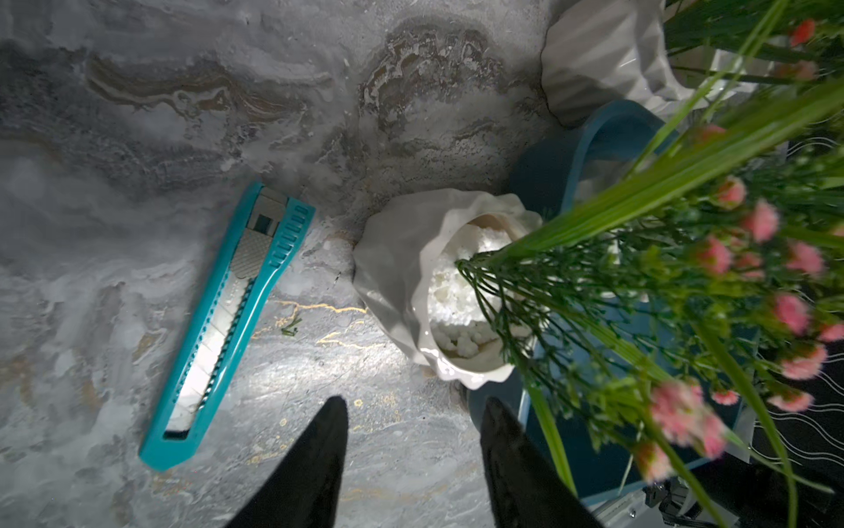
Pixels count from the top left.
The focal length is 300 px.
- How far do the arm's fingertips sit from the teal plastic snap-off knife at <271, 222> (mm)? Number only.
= 112
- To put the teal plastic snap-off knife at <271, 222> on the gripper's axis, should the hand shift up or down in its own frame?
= up
